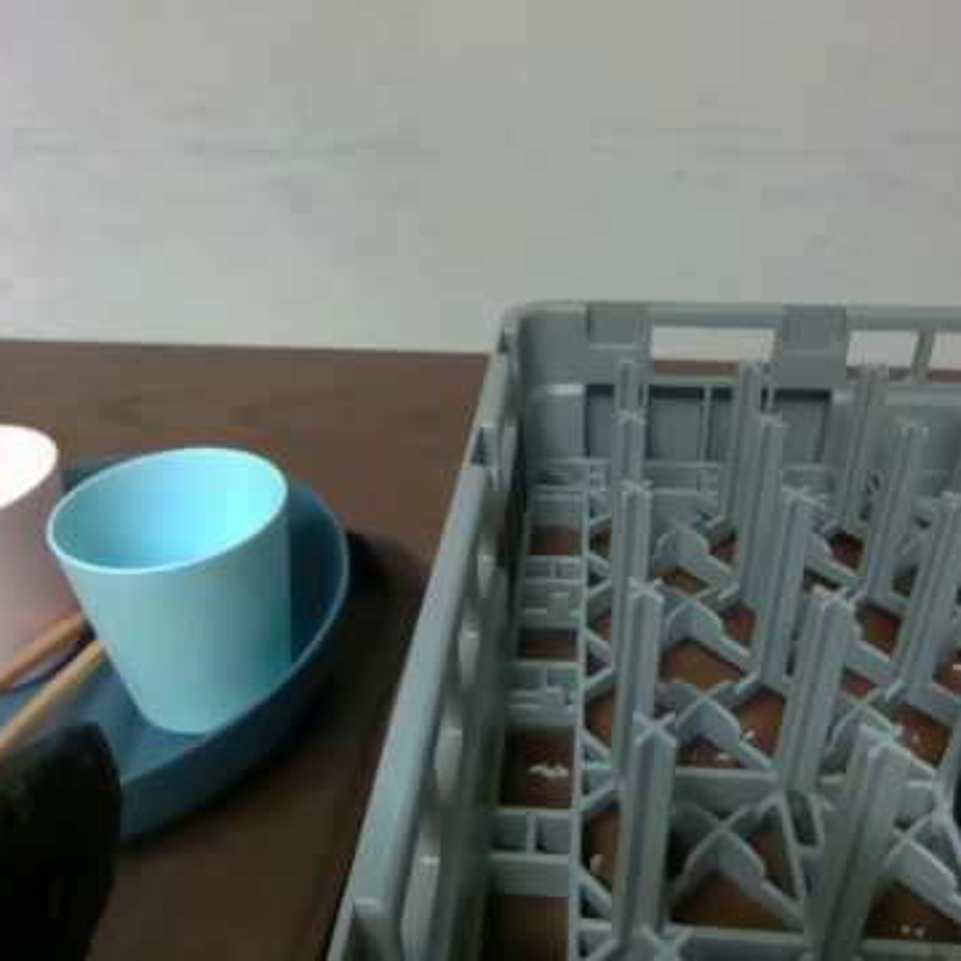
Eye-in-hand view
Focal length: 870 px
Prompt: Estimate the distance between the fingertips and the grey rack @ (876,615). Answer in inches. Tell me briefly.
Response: 11.7 inches away.

